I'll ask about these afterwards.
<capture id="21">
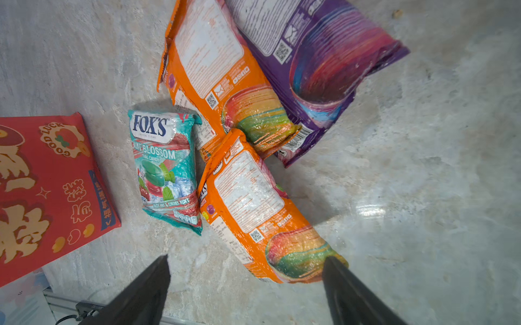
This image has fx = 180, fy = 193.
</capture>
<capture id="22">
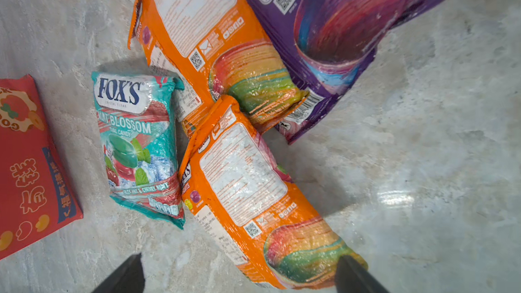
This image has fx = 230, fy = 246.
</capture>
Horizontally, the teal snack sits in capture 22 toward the left.
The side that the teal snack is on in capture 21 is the left.
